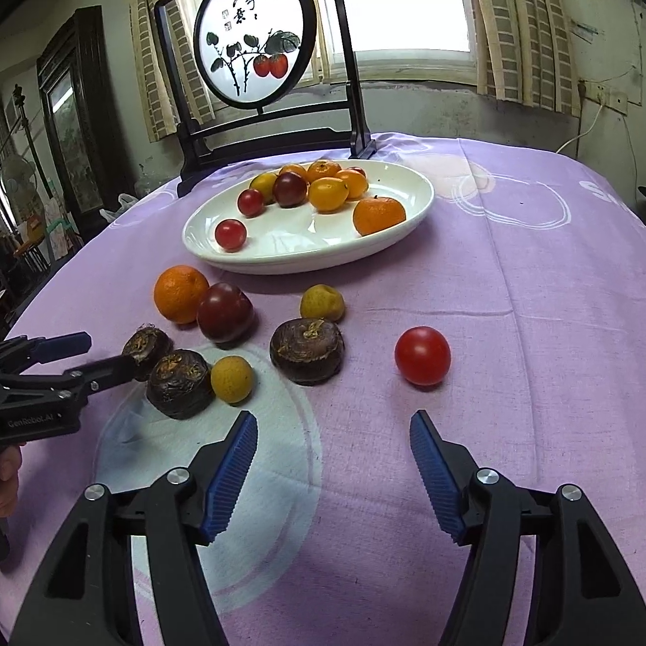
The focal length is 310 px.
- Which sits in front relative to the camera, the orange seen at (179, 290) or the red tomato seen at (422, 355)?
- the red tomato
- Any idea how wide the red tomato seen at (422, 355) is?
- ~2.9 centimetres
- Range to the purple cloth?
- ~13.6 centimetres
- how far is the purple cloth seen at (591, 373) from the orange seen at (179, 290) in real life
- ~27.8 centimetres
